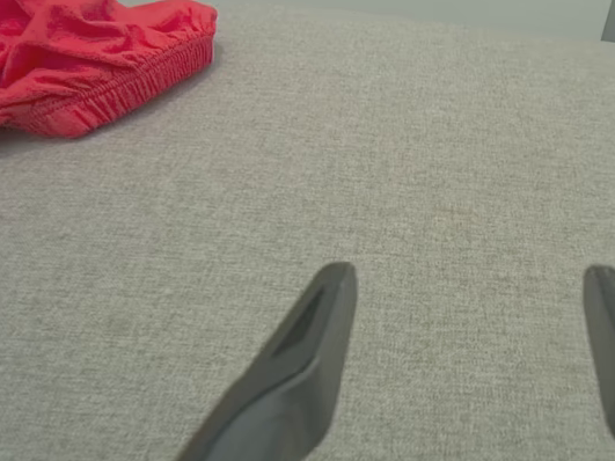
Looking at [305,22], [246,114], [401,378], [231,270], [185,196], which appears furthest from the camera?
[305,22]

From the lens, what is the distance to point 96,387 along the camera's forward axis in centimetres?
19.0

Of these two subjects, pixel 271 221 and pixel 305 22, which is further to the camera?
pixel 305 22

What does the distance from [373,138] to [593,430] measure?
0.560ft

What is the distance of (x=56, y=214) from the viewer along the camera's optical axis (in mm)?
252

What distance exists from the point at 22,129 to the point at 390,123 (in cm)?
16.9

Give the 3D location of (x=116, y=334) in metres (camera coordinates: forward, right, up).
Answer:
(0.203, -0.061, -0.034)

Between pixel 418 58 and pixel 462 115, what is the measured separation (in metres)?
0.08

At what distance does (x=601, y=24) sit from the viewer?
662 mm

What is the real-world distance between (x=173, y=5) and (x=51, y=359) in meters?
0.23

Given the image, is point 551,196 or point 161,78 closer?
point 551,196

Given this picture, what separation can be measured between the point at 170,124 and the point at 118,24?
0.05m

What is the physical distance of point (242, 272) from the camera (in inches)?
8.59

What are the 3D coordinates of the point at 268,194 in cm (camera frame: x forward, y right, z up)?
(25.1, -1.5, 1.6)

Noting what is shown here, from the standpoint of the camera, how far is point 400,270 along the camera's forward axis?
21.2cm

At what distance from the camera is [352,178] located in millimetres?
254

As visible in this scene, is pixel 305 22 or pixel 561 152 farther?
pixel 305 22

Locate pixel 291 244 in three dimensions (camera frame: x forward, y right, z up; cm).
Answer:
(22.6, -0.5, -0.5)

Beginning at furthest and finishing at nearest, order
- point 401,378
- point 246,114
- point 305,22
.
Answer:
1. point 305,22
2. point 246,114
3. point 401,378

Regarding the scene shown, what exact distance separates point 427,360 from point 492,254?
0.185 feet

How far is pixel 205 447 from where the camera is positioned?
72 millimetres

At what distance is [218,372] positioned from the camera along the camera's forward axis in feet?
0.62

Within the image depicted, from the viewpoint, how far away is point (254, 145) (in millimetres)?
279
